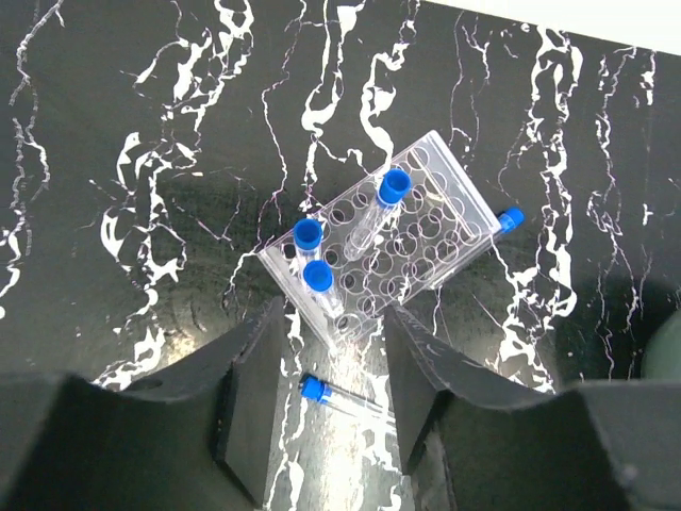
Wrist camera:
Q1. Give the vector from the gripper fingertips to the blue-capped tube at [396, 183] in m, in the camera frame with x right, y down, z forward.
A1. (0.028, -0.056, 0.050)

